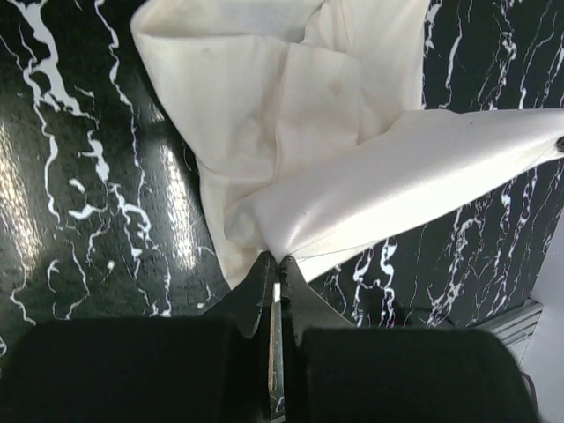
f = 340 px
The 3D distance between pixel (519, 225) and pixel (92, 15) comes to 605 millimeters.
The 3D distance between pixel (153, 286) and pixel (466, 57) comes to 383 millimeters.
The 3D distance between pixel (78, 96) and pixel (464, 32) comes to 355 millimeters.
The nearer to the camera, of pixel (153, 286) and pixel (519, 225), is pixel (153, 286).
